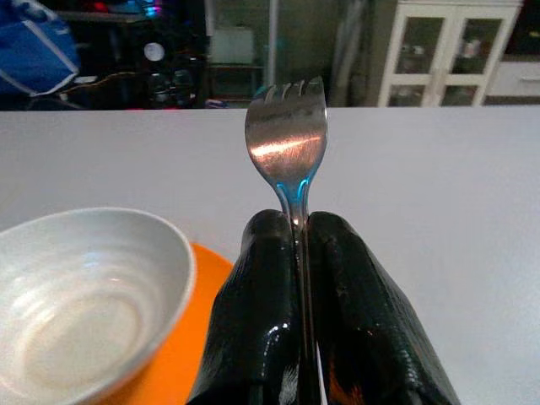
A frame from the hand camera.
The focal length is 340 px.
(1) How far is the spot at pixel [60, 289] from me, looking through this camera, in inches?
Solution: Close to 9.2 inches.
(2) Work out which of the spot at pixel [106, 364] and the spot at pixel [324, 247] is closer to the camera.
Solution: The spot at pixel [324, 247], I think.
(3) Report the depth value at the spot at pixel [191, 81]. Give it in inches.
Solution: It's 33.5 inches away.
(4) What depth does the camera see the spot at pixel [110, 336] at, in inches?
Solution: The spot at pixel [110, 336] sits about 8.3 inches away.
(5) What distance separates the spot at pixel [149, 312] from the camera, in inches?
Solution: 8.7 inches or so.
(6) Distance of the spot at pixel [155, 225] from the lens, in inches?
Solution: The depth is 9.2 inches.
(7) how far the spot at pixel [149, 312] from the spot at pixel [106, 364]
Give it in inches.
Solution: About 1.4 inches.
